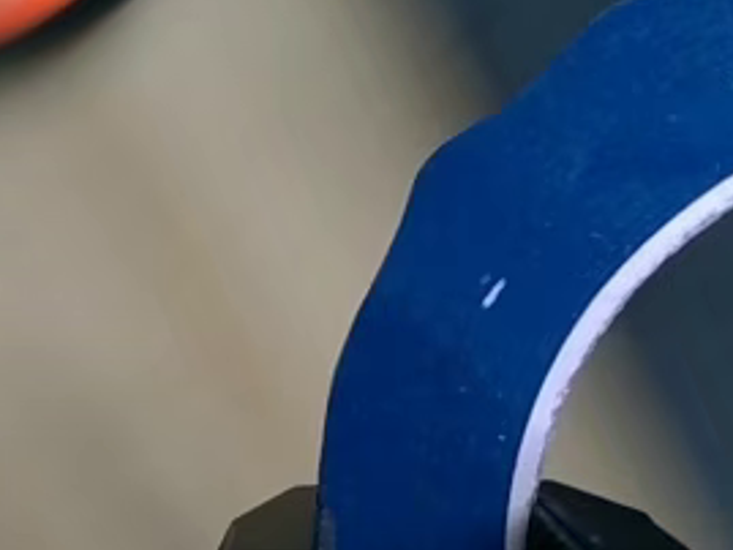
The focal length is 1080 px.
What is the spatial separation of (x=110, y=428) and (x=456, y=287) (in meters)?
0.150

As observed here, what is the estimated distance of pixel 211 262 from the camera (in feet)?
0.850

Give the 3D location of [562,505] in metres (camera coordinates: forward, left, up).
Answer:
(0.091, -0.017, -0.020)

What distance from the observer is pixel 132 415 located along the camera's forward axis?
9.18 inches

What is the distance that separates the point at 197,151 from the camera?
0.264 meters

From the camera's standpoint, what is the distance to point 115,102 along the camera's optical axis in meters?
0.250

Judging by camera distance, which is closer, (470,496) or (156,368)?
(470,496)

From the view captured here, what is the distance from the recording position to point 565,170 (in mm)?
98

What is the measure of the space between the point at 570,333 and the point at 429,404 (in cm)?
1.4

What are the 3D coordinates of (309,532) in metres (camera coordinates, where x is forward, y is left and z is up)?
(0.083, 0.004, -0.020)

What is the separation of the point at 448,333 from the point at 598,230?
16mm

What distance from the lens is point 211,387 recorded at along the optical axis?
25.0 cm

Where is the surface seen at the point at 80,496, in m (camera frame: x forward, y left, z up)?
(0.218, 0.060, -0.046)

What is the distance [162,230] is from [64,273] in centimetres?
3.0

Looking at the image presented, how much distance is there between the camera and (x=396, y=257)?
9.7 centimetres

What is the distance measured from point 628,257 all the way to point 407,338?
0.81 inches

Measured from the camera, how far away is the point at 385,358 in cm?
9.6

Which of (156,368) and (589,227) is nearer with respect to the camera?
(589,227)

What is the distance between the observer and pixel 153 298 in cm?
24.5
